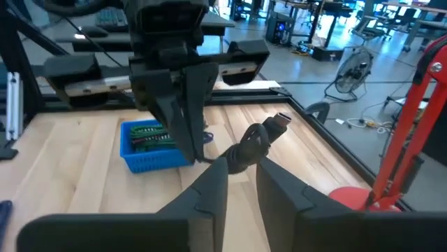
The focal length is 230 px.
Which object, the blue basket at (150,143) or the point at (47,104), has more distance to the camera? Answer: The point at (47,104)
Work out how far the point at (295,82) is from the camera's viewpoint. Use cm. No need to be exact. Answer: About 332 centimetres
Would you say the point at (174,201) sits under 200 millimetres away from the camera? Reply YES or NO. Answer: YES
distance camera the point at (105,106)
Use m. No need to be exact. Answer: About 0.61 metres
